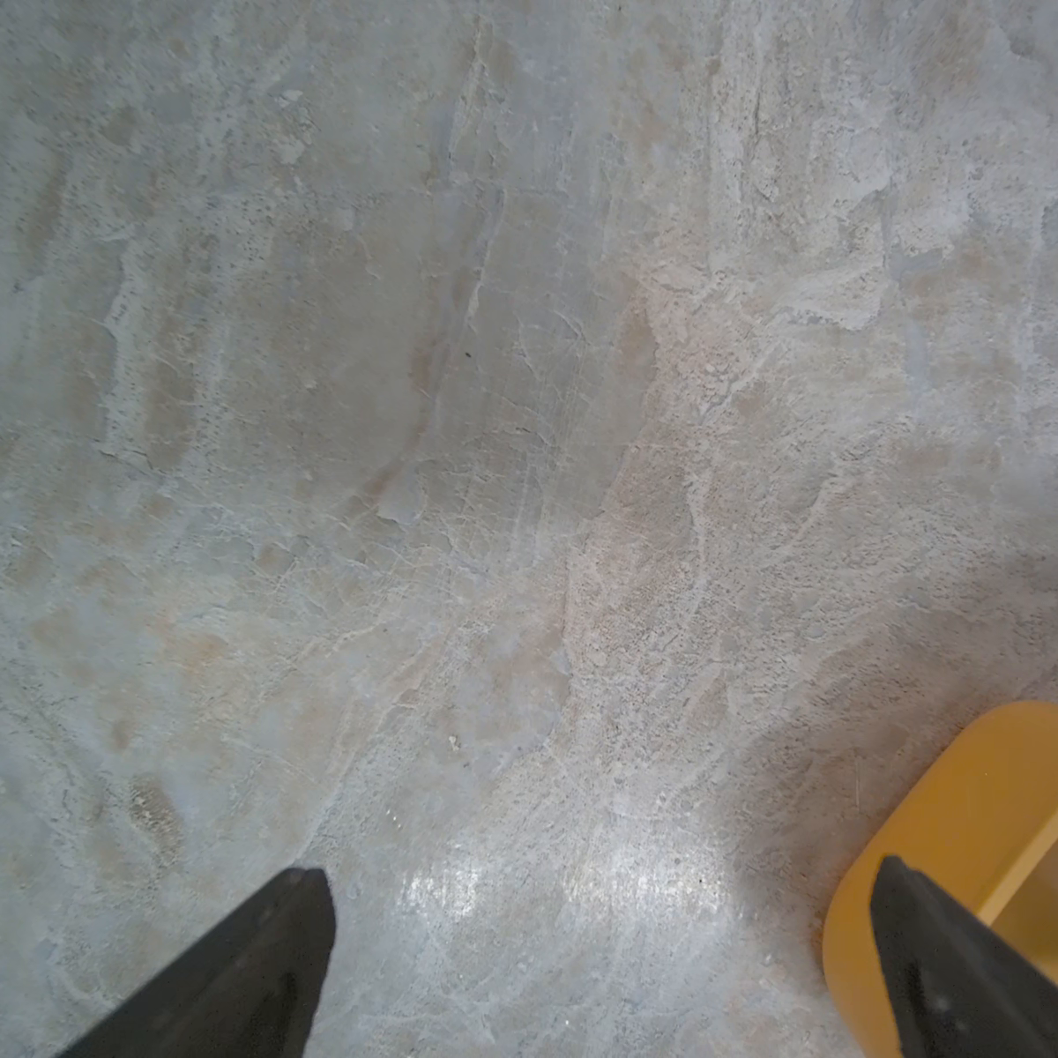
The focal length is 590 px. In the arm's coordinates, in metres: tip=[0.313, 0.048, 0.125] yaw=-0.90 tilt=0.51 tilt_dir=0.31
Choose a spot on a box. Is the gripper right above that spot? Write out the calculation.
Box: at (972, 796)
Spot straight below the gripper: (545, 705)
Error right in the image ≈ 0.137 m
Error up in the image ≈ -0.026 m
Image right, in the arm's axes = (cos(yaw), sin(yaw)) = (cos(-0.90), sin(-0.90)) = (0.622, -0.783)
Image up, in the arm's axes = (-sin(yaw), cos(yaw)) = (0.783, 0.622)
Move = error right * image right + error up * image up = 0.137 * (0.622, -0.783) + (-0.026) * (0.783, 0.622) = (0.065, -0.123) m
Target = tip + move = (0.313, 0.048) + (0.065, -0.123) = (0.378, -0.075) m
Distance to move = sqrt(0.065^2 + (-0.123)^2) = 0.139 m
Lined up (within 0.02 m)? 0.139 >= 0.02, so no
